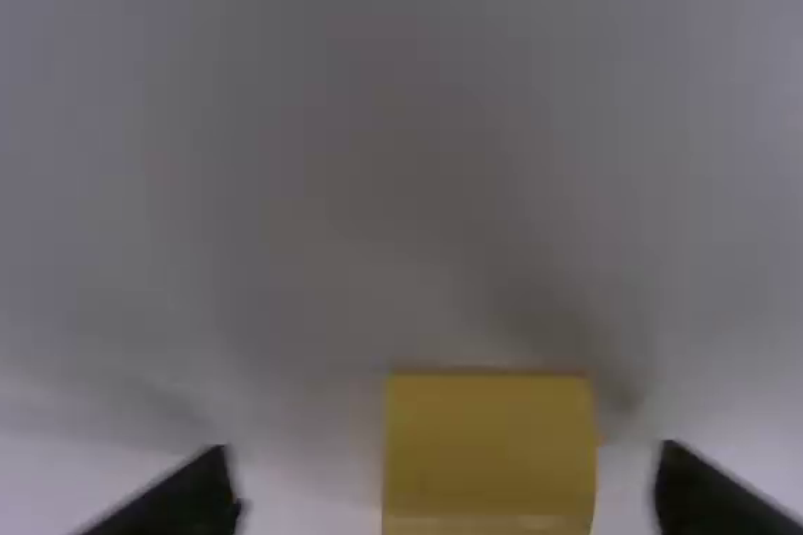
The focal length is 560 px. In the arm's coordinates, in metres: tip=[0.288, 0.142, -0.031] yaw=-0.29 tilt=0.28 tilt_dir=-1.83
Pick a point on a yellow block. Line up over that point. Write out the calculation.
Yellow block: at (490, 457)
Spot straight below the gripper: (445, 475)
Error right in the image ≈ 0.007 m
Error up in the image ≈ 0.014 m
Image right, in the arm's axes = (cos(yaw), sin(yaw)) = (cos(-0.29), sin(-0.29)) = (0.958, -0.286)
Image up, in the arm's axes = (-sin(yaw), cos(yaw)) = (0.286, 0.958)
Move = error right · image right + error up · image up = 0.007 · (0.958, -0.286) + 0.014 · (0.286, 0.958) = (0.011, 0.011) m
Goal = tip + move = (0.288, 0.142) + (0.011, 0.011) = (0.299, 0.153) m
Distance to move = √(0.011² + 0.011²) = 0.016 m
Lined up before moving (within 0.02 m)? 0.016 < 0.02, so yes
